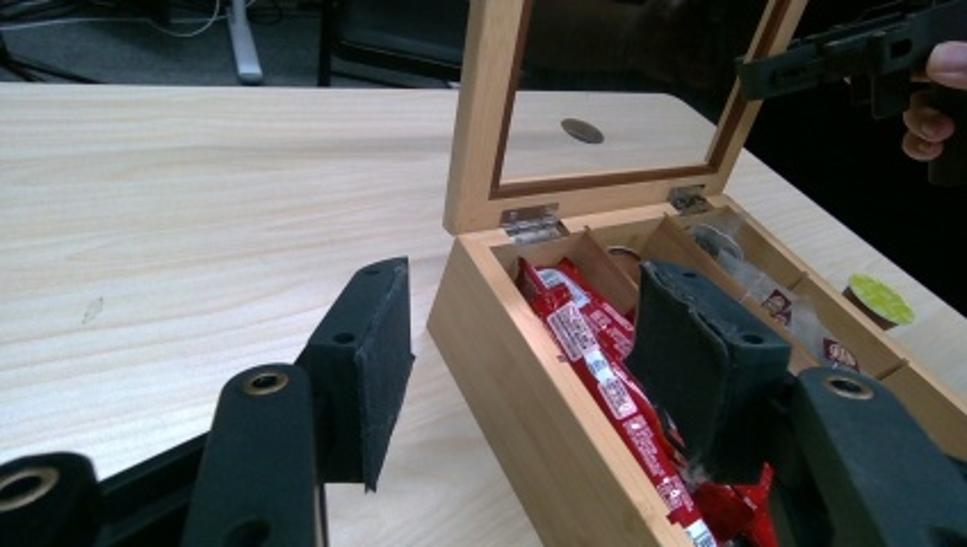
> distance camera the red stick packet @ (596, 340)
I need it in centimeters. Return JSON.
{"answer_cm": 21.7}
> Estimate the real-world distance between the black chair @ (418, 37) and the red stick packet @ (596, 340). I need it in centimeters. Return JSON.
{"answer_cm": 106.4}
